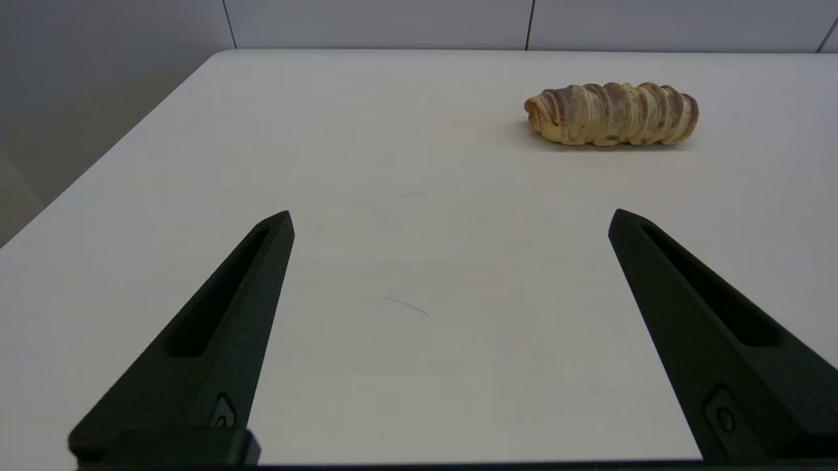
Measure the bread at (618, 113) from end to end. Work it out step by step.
Actual size ≈ 14.8 cm
Endpoints: (528, 115), (698, 112)
Apparent size = √((698 − 528)² + (115 − 112)²) = 170 px
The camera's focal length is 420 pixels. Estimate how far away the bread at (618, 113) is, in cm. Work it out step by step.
Distance from the camera = focal length × actual size ÷ apparent size = 420 × 14.8 ÷ 170 = 36.6 cm
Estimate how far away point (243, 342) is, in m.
0.083
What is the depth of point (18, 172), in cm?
68.8
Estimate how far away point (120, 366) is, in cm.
21.9
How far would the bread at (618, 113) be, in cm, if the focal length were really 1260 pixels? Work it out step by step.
Distance from the camera = focal length × actual size ÷ apparent size = 1260 × 14.8 ÷ 170 = 109.7 cm
